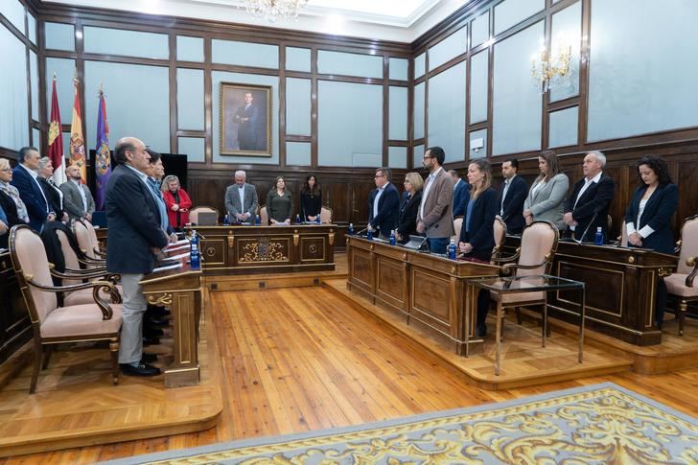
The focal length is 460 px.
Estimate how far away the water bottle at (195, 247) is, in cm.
303.7
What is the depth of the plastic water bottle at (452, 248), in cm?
344.3
